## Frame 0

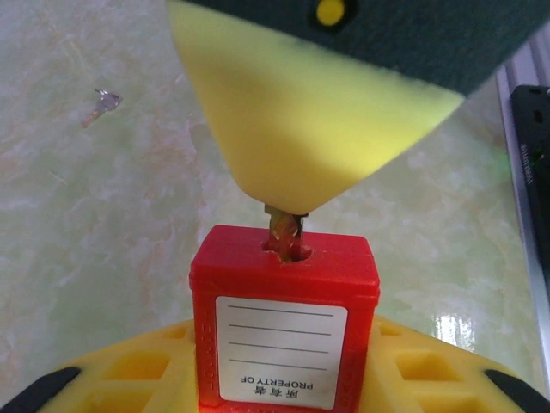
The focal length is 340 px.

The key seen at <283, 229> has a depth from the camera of seven centimetres.
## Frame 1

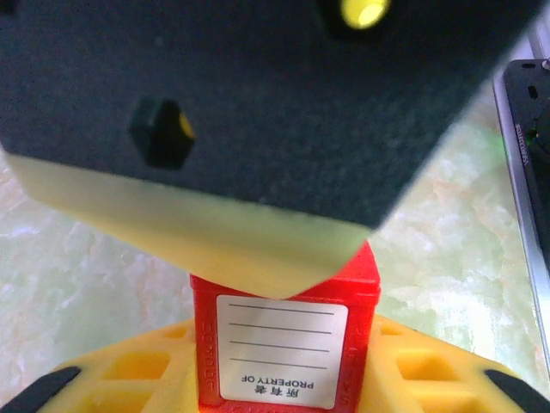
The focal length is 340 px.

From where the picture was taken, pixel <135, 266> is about twenty-eight centimetres away.
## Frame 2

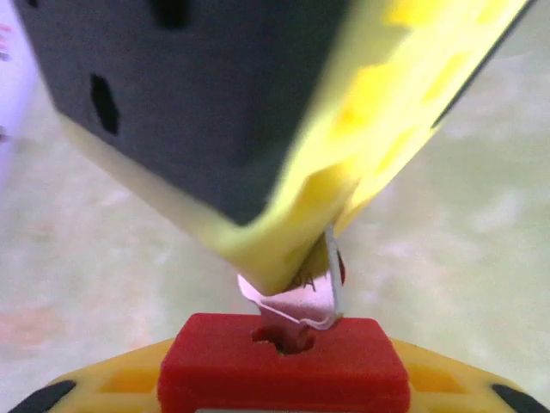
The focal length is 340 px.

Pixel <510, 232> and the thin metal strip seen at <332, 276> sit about fourteen centimetres from each other.
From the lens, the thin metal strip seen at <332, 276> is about six centimetres away.
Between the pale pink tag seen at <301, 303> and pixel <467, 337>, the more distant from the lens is pixel <467, 337>.
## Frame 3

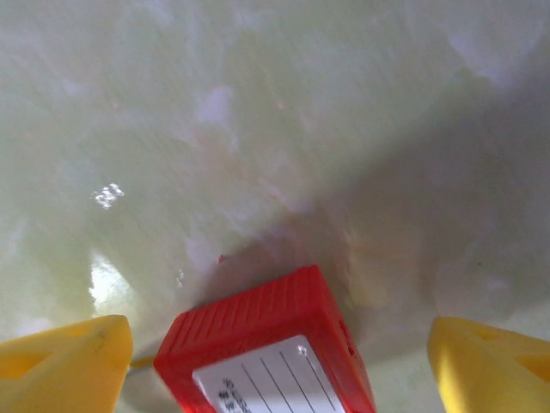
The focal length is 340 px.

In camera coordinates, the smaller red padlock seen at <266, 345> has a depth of eight centimetres.
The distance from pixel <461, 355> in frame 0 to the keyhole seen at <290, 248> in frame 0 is four centimetres.
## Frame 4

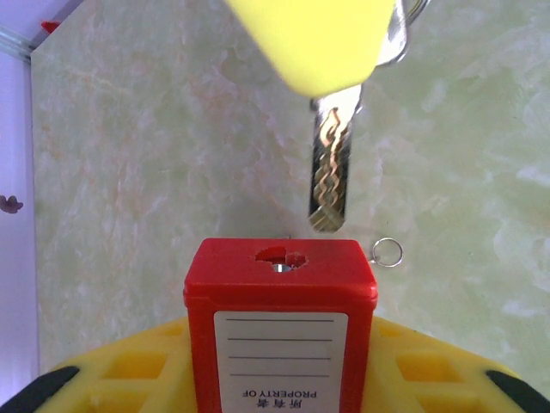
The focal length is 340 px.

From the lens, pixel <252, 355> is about seven centimetres away.
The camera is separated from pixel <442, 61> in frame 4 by twenty-six centimetres.
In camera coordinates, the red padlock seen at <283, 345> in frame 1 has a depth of seven centimetres.
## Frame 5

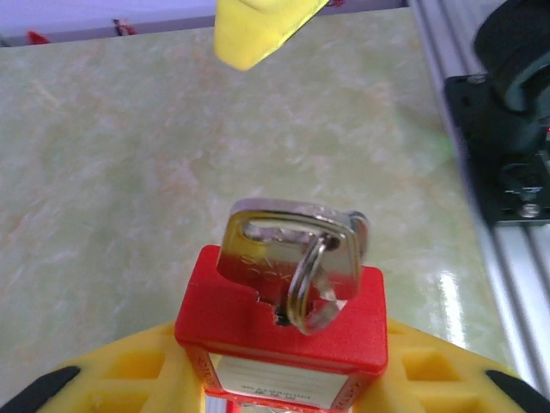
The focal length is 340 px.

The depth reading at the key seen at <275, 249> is six centimetres.
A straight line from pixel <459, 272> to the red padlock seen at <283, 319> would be twenty-nine centimetres long.
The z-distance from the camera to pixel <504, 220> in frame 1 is twenty-five centimetres.
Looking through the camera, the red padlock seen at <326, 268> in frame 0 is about seven centimetres away.
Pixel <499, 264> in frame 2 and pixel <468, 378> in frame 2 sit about twelve centimetres from each other.
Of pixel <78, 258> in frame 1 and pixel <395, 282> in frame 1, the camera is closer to pixel <395, 282> in frame 1.
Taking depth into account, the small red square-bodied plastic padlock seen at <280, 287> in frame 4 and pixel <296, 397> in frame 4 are three centimetres apart.
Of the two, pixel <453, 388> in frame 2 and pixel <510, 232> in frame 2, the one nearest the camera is pixel <453, 388> in frame 2.
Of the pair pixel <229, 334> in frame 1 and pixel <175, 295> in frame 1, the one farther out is pixel <175, 295> in frame 1.
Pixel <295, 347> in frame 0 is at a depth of seven centimetres.
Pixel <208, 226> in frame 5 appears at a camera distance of thirty-five centimetres.
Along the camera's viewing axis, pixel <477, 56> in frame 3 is eight centimetres out.
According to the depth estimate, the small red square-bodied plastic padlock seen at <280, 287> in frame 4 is six centimetres from the camera.
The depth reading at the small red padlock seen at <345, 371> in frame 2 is five centimetres.
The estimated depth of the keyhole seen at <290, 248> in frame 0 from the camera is seven centimetres.
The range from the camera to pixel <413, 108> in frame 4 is twenty-six centimetres.
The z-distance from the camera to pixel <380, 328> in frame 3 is ten centimetres.
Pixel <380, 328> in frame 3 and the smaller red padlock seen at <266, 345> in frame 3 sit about four centimetres from each other.
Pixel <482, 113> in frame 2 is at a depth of eighteen centimetres.
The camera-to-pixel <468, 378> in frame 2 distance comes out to six centimetres.
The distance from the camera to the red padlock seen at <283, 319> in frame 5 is six centimetres.
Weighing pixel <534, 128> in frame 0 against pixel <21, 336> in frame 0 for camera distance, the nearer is pixel <21, 336> in frame 0.
